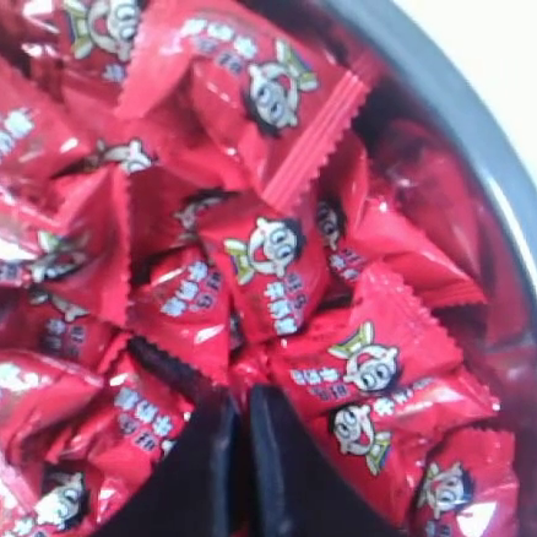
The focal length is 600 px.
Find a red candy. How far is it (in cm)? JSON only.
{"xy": [464, 521], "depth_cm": 12.2}
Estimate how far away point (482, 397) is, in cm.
12.8
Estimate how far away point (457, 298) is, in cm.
12.8
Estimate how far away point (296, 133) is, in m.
0.106
